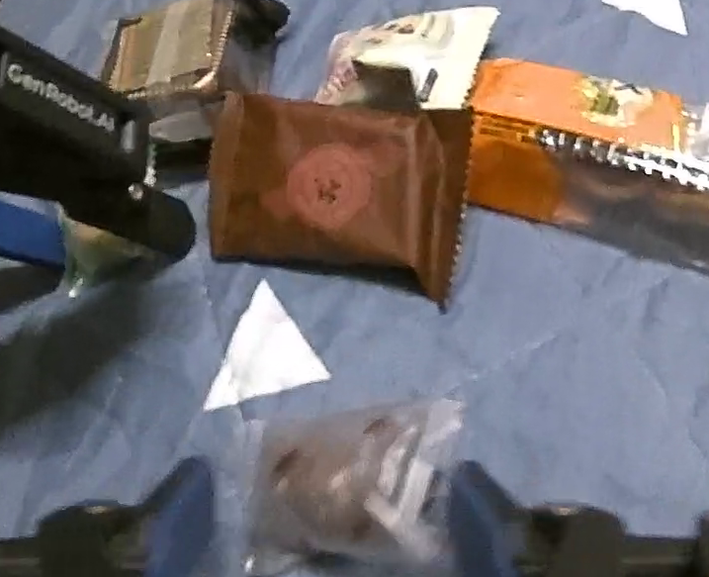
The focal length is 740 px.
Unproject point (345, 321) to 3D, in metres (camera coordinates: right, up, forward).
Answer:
(-0.003, -0.009, 0.212)

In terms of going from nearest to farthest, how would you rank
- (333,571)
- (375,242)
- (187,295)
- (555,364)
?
(333,571)
(555,364)
(375,242)
(187,295)

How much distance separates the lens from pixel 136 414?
0.210m

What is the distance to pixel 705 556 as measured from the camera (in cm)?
7.8

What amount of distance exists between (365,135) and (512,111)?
0.144 feet

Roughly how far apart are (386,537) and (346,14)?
22.9 centimetres

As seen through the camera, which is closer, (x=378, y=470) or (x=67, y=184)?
(x=378, y=470)

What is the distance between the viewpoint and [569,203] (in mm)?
211

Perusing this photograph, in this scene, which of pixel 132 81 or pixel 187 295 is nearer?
pixel 187 295

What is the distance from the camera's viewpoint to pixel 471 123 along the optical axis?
20.4 cm

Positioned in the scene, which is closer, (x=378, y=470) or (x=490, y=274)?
(x=378, y=470)

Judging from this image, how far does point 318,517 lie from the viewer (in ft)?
0.442

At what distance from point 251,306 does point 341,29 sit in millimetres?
132

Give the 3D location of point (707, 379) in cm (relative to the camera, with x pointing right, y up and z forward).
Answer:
(9.3, -2.3, 17.6)

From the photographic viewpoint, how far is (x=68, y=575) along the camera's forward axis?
0.075m

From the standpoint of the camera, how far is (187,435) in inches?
7.96

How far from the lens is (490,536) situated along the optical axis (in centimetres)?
9.8

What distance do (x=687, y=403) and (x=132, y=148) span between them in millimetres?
154

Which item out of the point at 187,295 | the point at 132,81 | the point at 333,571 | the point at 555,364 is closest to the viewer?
the point at 333,571

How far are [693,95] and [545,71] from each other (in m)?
0.058

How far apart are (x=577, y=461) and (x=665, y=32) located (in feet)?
0.551

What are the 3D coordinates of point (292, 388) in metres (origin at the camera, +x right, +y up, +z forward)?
(-0.017, -0.028, 0.202)

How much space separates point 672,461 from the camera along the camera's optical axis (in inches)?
6.54
